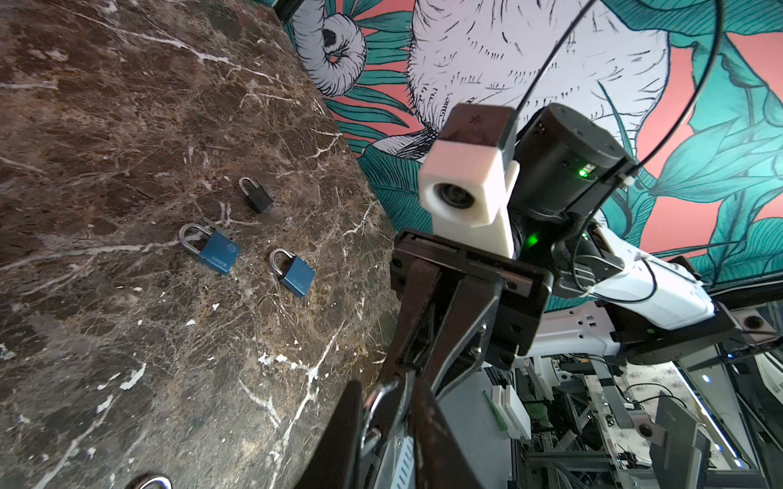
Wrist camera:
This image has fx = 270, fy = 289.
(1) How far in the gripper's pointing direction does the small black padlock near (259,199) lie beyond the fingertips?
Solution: I'd say 31 centimetres.
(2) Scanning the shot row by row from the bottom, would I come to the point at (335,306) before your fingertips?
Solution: No.
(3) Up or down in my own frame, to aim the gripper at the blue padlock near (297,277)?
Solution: Shift down.
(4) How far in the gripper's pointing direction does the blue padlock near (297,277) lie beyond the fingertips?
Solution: I'd say 26 centimetres.
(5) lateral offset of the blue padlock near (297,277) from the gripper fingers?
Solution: For the blue padlock near (297,277): 12 centimetres left.
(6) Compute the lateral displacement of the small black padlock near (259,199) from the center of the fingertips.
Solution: Looks like 17 centimetres left.
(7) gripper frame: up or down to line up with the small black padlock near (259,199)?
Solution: Go down.
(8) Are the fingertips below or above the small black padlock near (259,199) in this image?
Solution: In the image, the fingertips are below the small black padlock near (259,199).
